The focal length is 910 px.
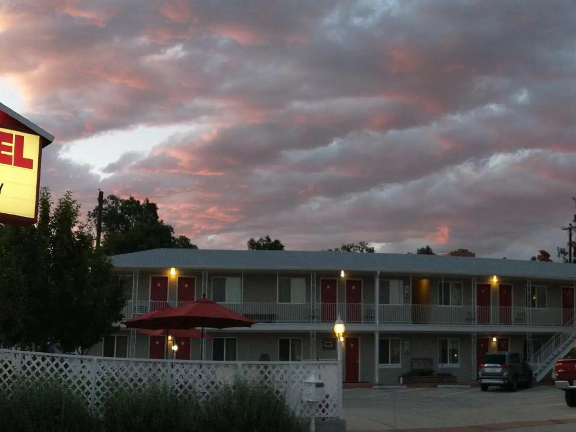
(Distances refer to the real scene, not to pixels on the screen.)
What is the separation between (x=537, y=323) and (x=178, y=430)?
3206 centimetres

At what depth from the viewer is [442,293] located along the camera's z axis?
44.2 metres

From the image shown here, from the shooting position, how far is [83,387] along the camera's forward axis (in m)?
15.9

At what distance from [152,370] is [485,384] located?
22.6 m

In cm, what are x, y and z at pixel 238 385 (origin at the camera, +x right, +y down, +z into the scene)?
(-88, 299, 1613)

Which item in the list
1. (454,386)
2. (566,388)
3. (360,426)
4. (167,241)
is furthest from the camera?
(167,241)

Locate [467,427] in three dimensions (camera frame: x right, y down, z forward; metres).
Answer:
(3.91, 4.63, 19.75)

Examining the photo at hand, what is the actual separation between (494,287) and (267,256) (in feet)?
37.6

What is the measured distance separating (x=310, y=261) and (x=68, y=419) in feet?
91.8

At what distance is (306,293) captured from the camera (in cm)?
4262

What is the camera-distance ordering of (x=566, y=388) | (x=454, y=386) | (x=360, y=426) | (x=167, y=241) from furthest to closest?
1. (x=167, y=241)
2. (x=454, y=386)
3. (x=566, y=388)
4. (x=360, y=426)

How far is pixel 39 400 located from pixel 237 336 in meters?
27.4

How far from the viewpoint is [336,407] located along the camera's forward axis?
56.3ft

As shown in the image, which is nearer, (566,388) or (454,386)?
(566,388)

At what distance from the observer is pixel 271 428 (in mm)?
15650

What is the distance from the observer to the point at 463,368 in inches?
1724

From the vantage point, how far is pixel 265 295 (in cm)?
4261

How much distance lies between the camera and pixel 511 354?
36.7m

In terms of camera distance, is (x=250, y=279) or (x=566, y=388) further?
(x=250, y=279)

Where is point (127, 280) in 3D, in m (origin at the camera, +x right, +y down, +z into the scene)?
(-6.79, 2.71, 38.84)

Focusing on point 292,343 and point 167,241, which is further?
point 167,241

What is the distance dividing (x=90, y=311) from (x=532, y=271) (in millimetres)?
25717

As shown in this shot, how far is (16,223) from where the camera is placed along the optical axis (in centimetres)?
1474
